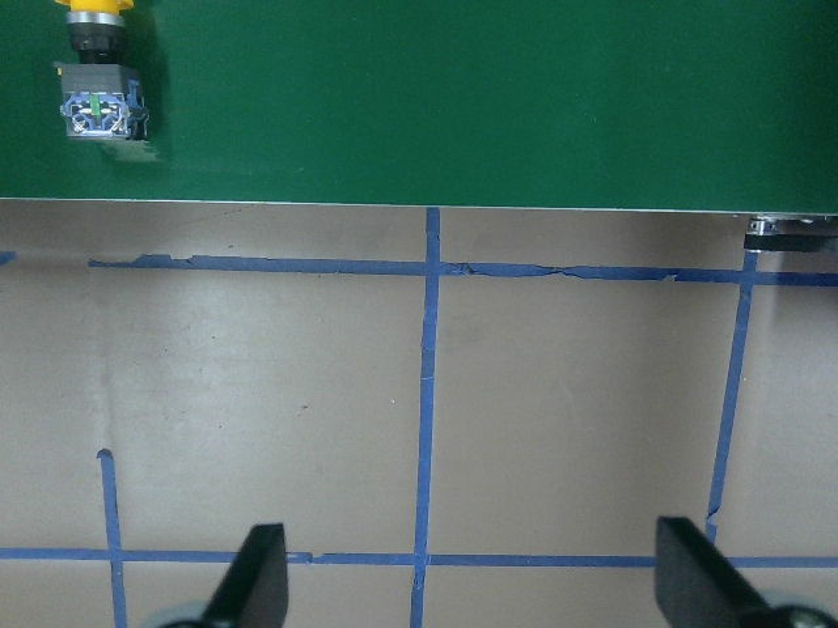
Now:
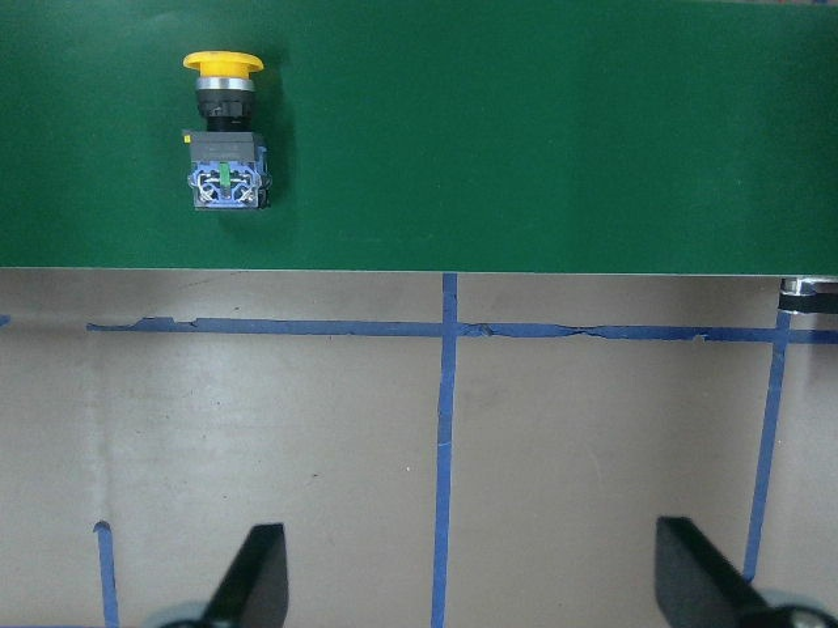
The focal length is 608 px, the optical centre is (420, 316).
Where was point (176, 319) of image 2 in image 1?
[173, 257]
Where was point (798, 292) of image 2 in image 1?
[761, 232]
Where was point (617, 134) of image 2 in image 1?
[588, 74]
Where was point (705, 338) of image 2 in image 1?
[675, 278]
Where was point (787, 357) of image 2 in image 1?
[753, 298]
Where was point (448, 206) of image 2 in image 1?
[428, 142]
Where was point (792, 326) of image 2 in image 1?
[759, 268]
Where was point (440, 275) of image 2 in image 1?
[426, 214]
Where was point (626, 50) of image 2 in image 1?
out of view
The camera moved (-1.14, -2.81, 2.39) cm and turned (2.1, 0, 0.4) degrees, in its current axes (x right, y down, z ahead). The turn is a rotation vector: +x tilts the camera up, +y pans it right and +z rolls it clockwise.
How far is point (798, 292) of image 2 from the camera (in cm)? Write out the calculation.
Match in image 1: (761, 232)
Lens distortion: small
With the camera's turn undone = (761, 232) rotated by (-2.1, 0, -0.4) degrees = (759, 252)
Parallax in y = 252 − 292 = -40 px
Pixels from centre = 252 − 316 = -64 px
Depth = (focal length × move down − pixels from centre × move ahead) / parallax = (608 × (-2.81) − (-64) × 2.39) / (-40) = (-1708.48 − (-152.96)) / (-40) = -1555.52 / (-40) = 38.9 cm
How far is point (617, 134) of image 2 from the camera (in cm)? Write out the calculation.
Match in image 1: (588, 74)
Lens distortion: small
With the camera's turn undone = (588, 74) rotated by (-2.1, 0, -0.4) degrees = (584, 98)
Parallax in y = 98 − 134 = -36 px
Pixels from centre = 98 − 316 = -218 px
Depth = (focal length × move down − pixels from centre × move ahead) / parallax = (608 × (-2.81) − (-218) × 2.39) / (-36) = (-1708.48 − (-521.02)) / (-36) = -1187.46 / (-36) = 33.0 cm
